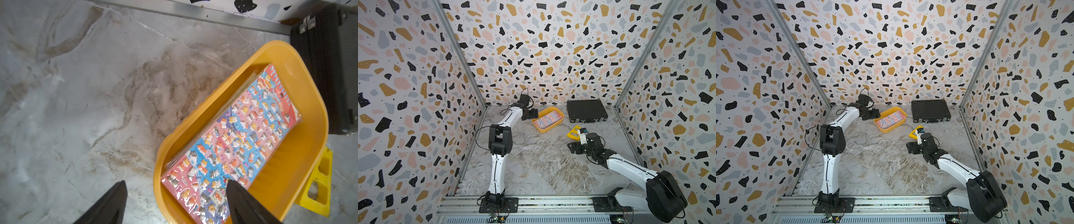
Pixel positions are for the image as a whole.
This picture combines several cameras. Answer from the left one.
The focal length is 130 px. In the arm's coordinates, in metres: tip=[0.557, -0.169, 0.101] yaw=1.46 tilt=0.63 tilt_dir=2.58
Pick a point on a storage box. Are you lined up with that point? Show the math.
Storage box: at (281, 46)
Spot straight below the gripper: (163, 167)
Offset right in the image ≈ 0.142 m
Offset up in the image ≈ 0.139 m
Image right, in the arm's axes = (cos(yaw), sin(yaw)) = (cos(1.46), sin(1.46)) = (0.111, 0.994)
Image up, in the arm's axes = (-sin(yaw), cos(yaw)) = (-0.994, 0.111)
Move = offset right · image right + offset up · image up = 0.142 · (0.111, 0.994) + 0.139 · (-0.994, 0.111) = (-0.122, 0.157) m
Goal = tip + move = (0.557, -0.169) + (-0.122, 0.157) = (0.435, -0.012) m
Distance to move = √((-0.122)² + 0.157²) = 0.199 m
Lined up (within 0.02 m)? 0.199 ≥ 0.02, so no
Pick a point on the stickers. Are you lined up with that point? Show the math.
Stickers: at (232, 139)
Spot straight below the gripper: (163, 167)
Offset right in the image ≈ 0.093 m
Offset up in the image ≈ 0.027 m
Image right, in the arm's axes = (cos(yaw), sin(yaw)) = (cos(1.46), sin(1.46)) = (0.111, 0.994)
Image up, in the arm's axes = (-sin(yaw), cos(yaw)) = (-0.994, 0.111)
Move = offset right · image right + offset up · image up = 0.093 · (0.111, 0.994) + 0.027 · (-0.994, 0.111) = (-0.017, 0.095) m
Goal = tip + move = (0.557, -0.169) + (-0.017, 0.095) = (0.540, -0.074) m
Distance to move = √((-0.017)² + 0.095²) = 0.097 m
Lined up (within 0.02 m)? 0.097 ≥ 0.02, so no
